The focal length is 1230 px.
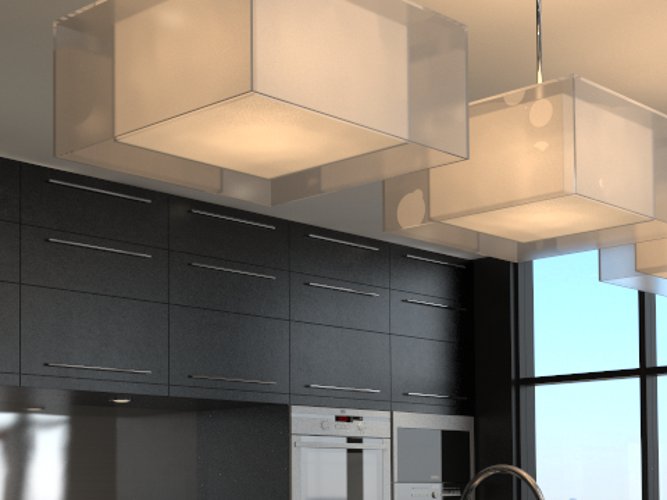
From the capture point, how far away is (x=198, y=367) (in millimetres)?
5404

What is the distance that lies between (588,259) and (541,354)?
58 cm

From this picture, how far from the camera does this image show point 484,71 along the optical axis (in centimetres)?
395

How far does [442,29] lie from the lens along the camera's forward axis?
7.65 feet

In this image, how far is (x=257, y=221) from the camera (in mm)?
5793

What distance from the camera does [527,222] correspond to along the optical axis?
300cm

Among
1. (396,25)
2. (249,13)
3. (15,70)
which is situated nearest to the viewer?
(249,13)

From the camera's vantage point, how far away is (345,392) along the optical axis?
6049 mm

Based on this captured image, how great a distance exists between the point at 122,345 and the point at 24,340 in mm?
460

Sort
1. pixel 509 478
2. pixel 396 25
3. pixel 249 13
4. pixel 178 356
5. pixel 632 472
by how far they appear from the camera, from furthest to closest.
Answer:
pixel 509 478, pixel 632 472, pixel 178 356, pixel 396 25, pixel 249 13

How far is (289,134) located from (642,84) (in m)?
2.10

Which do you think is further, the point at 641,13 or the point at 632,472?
the point at 632,472

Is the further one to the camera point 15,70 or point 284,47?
point 15,70

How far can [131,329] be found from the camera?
5183 mm

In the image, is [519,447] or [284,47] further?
[519,447]

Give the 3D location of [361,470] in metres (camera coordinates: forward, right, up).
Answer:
(6.06, 0.14, -1.10)

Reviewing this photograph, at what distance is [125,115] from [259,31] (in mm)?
330

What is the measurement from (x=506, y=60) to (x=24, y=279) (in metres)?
2.11

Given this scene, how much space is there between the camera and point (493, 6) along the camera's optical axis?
11.3ft

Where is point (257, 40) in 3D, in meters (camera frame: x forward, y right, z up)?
(1.98, -0.12, 0.32)

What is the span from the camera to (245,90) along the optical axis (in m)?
1.97

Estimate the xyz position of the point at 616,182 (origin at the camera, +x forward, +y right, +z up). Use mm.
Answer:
(2714, 619, 146)

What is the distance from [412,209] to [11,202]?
95.7 inches
